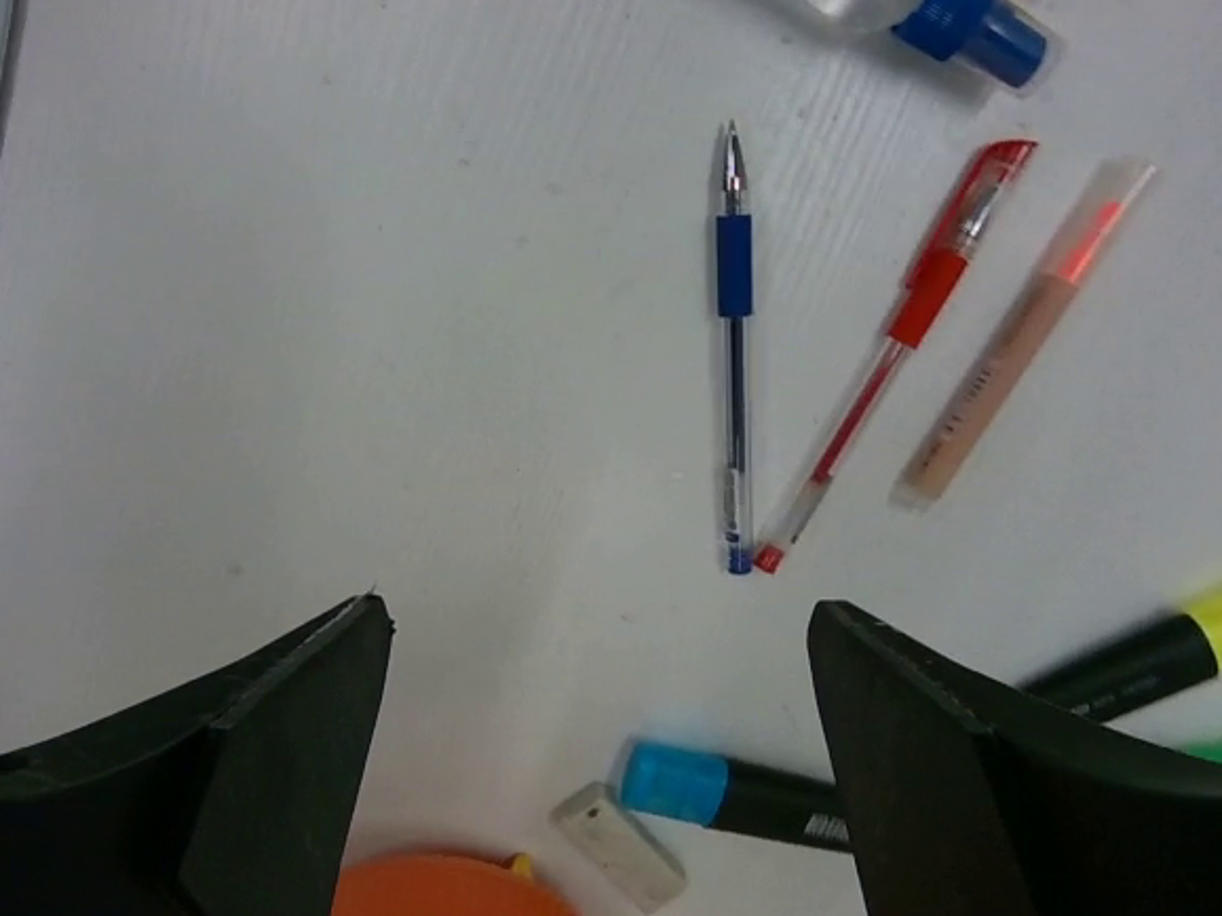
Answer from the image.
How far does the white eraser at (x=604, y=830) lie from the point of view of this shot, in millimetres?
The white eraser at (x=604, y=830) sits about 297 mm away.
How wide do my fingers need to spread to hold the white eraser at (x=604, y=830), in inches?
Probably around 0.9 in.
